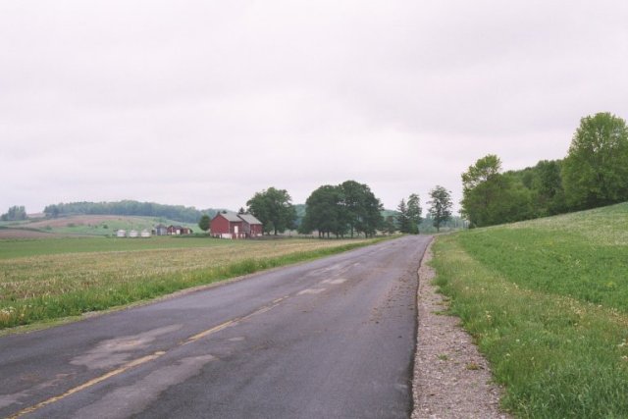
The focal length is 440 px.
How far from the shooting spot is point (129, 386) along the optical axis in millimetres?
6629

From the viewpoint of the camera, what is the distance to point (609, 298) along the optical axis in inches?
503

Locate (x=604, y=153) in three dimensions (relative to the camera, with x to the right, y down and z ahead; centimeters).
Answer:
(4618, -888, 6981)

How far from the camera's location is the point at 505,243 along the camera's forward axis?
3341cm

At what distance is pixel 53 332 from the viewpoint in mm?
10609

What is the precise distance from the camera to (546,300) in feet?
38.9

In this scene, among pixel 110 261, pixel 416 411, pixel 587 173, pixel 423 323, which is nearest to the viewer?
pixel 416 411

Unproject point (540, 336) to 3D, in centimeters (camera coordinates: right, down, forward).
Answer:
(417, 233, 810)

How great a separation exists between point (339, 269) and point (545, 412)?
819 inches

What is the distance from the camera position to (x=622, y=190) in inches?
2771

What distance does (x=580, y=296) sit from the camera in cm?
1346

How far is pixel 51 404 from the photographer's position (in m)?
5.88

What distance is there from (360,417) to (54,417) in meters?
3.83

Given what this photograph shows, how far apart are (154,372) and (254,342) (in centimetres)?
248

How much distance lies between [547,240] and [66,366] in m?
32.8

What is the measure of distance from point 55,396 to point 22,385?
100 centimetres

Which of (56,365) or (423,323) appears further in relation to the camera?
(423,323)

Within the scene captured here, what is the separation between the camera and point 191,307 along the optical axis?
13.8 metres

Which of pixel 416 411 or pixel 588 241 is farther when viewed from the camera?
pixel 588 241

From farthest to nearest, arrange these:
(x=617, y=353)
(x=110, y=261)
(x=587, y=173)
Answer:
(x=587, y=173)
(x=110, y=261)
(x=617, y=353)

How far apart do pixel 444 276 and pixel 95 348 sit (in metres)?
14.2

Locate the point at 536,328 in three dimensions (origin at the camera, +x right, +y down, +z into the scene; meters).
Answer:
(4.43, 2.37, 8.77)

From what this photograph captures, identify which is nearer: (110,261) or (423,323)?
(423,323)
